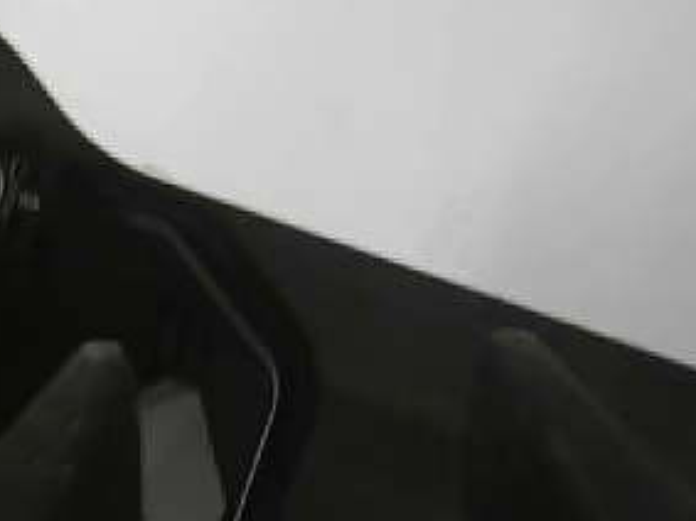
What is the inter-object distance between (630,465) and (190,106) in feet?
0.660

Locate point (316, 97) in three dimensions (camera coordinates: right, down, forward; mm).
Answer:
(-7, -38, 280)

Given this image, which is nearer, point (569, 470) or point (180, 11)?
point (569, 470)

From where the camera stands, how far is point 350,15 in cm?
27.8

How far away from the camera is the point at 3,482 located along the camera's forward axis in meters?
0.090

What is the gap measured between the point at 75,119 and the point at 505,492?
7.90 inches

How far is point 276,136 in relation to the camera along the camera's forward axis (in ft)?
0.923

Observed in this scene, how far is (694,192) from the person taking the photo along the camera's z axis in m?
0.283

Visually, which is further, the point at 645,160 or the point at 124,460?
the point at 645,160

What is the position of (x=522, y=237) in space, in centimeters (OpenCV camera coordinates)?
(4.1, -0.6, 28.4)

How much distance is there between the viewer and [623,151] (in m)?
0.282

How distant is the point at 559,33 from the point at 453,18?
2.5 cm

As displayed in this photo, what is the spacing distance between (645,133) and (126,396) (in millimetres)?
199

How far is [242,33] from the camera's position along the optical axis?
0.278 m

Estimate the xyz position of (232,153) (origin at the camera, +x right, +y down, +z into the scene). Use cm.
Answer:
(-2.7, -2.5, 28.2)

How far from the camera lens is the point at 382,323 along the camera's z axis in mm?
291

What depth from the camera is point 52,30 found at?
278mm

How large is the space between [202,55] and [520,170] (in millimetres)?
79

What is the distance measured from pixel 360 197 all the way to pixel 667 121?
7.4 centimetres

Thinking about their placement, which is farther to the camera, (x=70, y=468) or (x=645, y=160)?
(x=645, y=160)

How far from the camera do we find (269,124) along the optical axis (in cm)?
28.1
